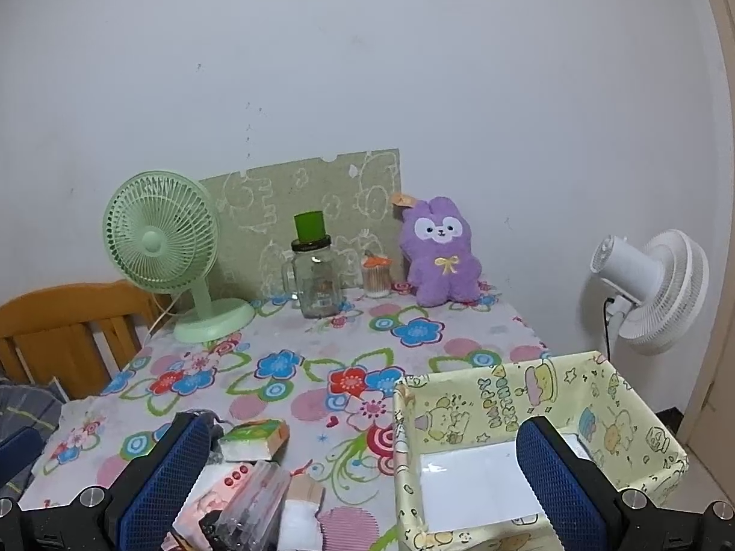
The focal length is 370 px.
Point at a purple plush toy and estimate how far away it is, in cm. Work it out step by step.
Location: (437, 236)
Edge pixels: (409, 259), (471, 245)
Apparent size = √((471 - 409)² + (259 - 245)²) = 64 px
Real size ≈ 11.9 cm
Depth = focal length × real size / apparent size = 370 × 11.9 / 64 = 68.8 cm
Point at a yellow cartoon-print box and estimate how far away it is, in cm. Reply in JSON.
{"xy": [477, 406], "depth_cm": 30.5}
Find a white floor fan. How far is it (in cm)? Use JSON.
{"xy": [661, 282], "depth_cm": 58.7}
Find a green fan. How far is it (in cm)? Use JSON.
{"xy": [159, 216], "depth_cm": 50.7}
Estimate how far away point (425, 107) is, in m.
0.655
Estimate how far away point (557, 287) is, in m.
0.812
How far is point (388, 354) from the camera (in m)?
0.530
